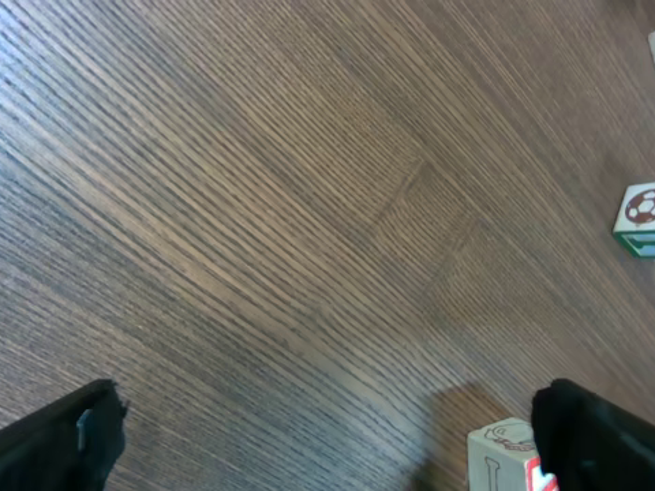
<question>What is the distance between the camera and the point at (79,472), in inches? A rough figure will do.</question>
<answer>3 inches.</answer>
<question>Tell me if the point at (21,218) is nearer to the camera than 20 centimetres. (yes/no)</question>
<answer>Yes.</answer>
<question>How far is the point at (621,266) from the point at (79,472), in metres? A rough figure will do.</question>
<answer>0.27 metres.</answer>
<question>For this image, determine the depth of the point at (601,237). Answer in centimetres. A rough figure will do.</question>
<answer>24 centimetres.</answer>
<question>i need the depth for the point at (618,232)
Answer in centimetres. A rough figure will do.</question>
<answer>24 centimetres.</answer>
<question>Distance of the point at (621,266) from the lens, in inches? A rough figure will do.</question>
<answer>10 inches.</answer>
